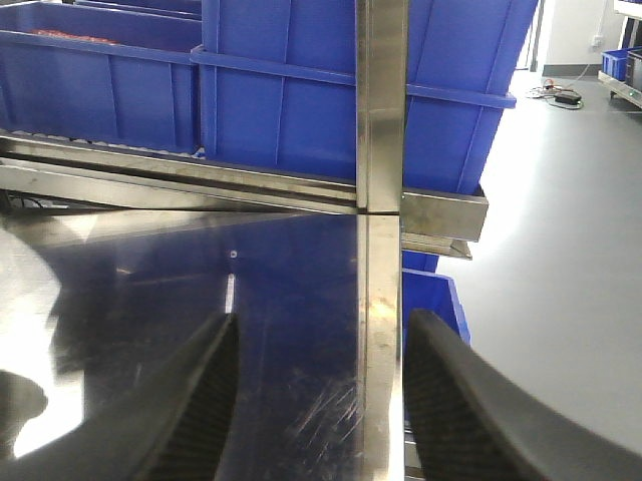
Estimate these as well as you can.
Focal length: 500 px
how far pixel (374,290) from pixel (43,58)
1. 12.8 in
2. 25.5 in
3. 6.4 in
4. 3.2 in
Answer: 2
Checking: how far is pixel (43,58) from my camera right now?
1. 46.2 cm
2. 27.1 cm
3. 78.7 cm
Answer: 3
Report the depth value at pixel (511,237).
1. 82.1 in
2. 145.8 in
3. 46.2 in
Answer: 1
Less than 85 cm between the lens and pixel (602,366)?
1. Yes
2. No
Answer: 2
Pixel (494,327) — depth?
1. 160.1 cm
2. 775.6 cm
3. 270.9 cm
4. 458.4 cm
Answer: 1
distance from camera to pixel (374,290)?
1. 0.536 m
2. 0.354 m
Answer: 1
